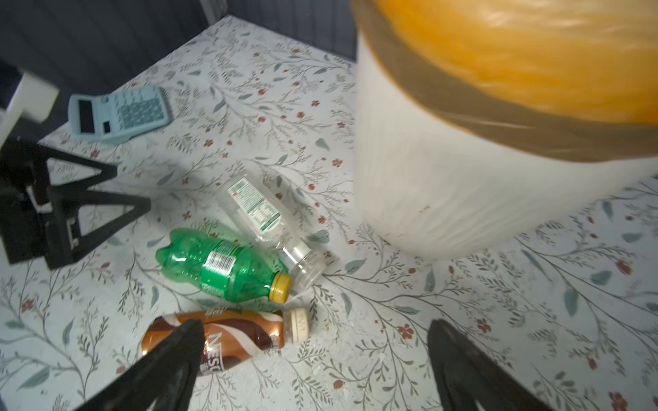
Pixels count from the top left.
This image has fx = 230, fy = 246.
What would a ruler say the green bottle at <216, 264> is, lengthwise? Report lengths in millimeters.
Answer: ~151 millimetres
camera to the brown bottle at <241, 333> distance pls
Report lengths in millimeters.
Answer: ~232 millimetres
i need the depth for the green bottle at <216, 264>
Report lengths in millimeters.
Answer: ~252 millimetres
